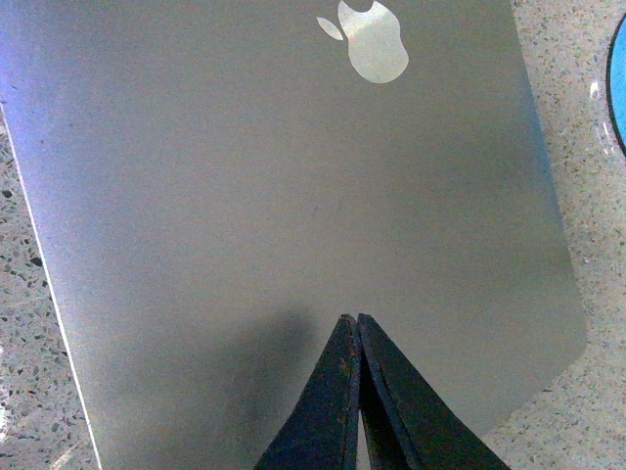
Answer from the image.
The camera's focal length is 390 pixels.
What distance is the lid located at (244,195) from the camera at? [cm] Answer: From the look of it, the lid located at (244,195) is 11 cm from the camera.
Compare the spot at (524,327) with the spot at (363,288): which one is closer to the camera? Answer: Between the spot at (524,327) and the spot at (363,288), the one more in the foreground is the spot at (363,288).
Where along the depth axis is the spot at (451,446), counting from the camera? [cm] Answer: The distance between the lens and the spot at (451,446) is 6 cm.
Could you estimate how far the spot at (502,232) is from the camera? [cm] Answer: The spot at (502,232) sits 18 cm from the camera.
